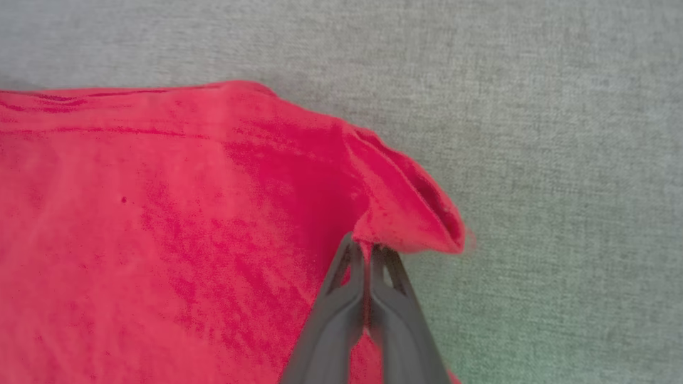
[request] If I'm looking through this camera, how far away is the surface at column 619, row 75?
[reply] 12.3 cm
[request] ok so the surface at column 296, row 310 and the surface at column 75, row 74, which one is further away from the camera in this shot
[reply] The surface at column 75, row 74
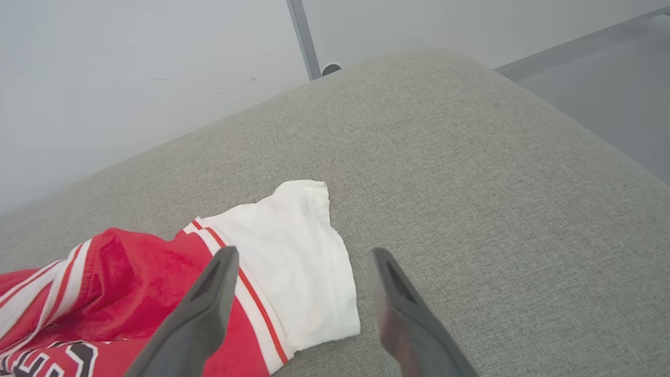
[request] If I'm looking through this camera, how far away is the garment at column 133, row 273?
[reply] 21.1 cm
[request] ok so the surface at column 324, row 0 and the surface at column 48, row 325, which one is further away from the camera in this shot
[reply] The surface at column 324, row 0
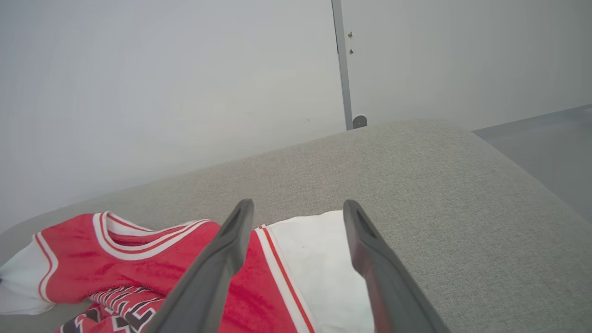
[request] If I'm looking through this camera, how far away is the surface at column 92, row 146?
[reply] 58.8 cm
[request] ok so the garment at column 116, row 259 and the thin metal post at column 342, row 65, which one is further away from the camera in this shot
[reply] The thin metal post
